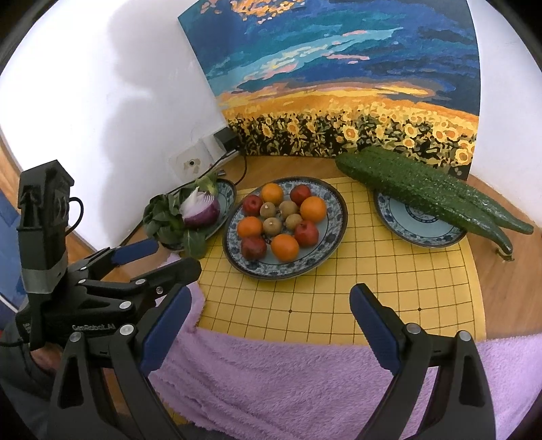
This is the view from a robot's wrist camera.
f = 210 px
<question>is the point at (201, 241) closer than 400 millimetres to the camera
True or false?</question>
<answer>True</answer>
<question>If you measured straight from the point at (201, 241) to the point at (332, 94) with a ruler, what would you get?</question>
<answer>Around 312 millimetres</answer>
<question>Is the point at (332, 94) at a shallower depth than the point at (133, 186)? True or false?</question>
<answer>True</answer>
<question>Distance from the point at (133, 186) to the point at (232, 139)?</question>
<answer>Around 266 millimetres</answer>
<question>What is the distance between the camera and the point at (363, 387)?</question>
<answer>Around 130 millimetres</answer>
<question>What's the camera depth reading for the point at (197, 262)?</question>
<answer>Around 145 millimetres</answer>
